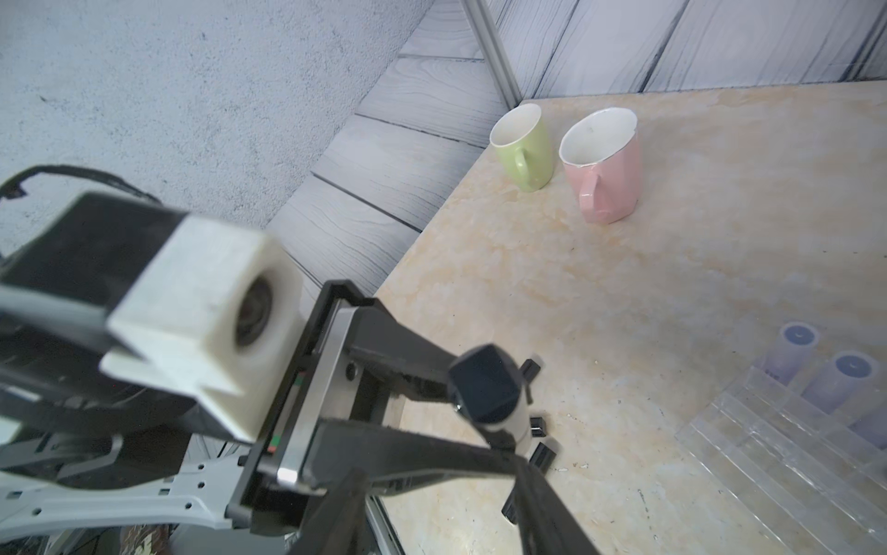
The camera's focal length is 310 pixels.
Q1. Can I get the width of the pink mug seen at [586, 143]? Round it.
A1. 8cm

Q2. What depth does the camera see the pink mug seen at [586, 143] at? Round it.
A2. 38cm

